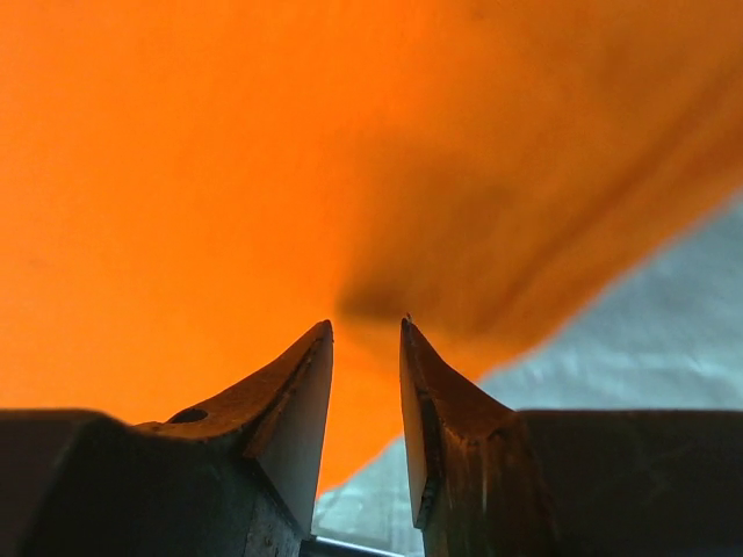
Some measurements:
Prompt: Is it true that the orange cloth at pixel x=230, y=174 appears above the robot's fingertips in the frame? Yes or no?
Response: yes

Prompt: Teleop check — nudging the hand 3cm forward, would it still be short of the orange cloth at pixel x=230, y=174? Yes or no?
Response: no

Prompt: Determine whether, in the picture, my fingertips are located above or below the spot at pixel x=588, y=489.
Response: above

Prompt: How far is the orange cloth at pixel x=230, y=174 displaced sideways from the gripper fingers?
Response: 3.4cm left

